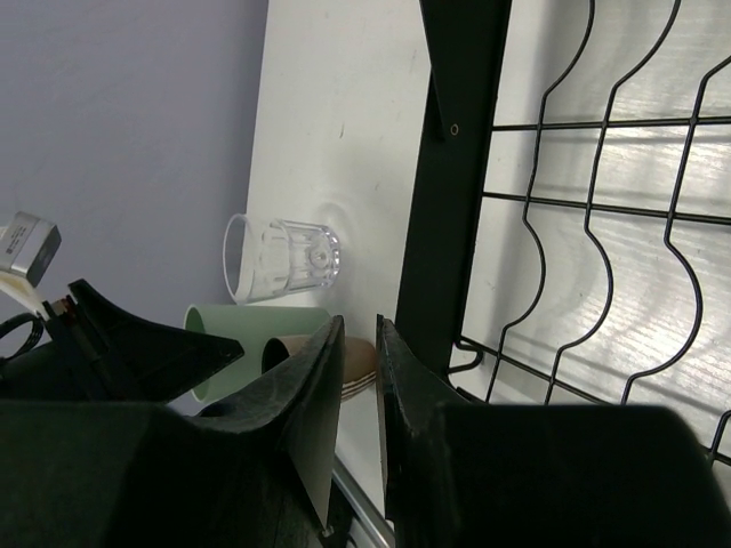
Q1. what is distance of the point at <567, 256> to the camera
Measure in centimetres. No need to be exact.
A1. 25 centimetres

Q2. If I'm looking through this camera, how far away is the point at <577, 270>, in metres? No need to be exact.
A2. 0.24 metres

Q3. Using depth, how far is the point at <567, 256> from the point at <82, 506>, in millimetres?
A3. 252 millimetres

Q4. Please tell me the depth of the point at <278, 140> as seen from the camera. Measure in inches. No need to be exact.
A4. 21 inches

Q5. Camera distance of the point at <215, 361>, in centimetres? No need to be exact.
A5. 33 centimetres

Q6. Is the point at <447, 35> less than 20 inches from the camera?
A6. yes

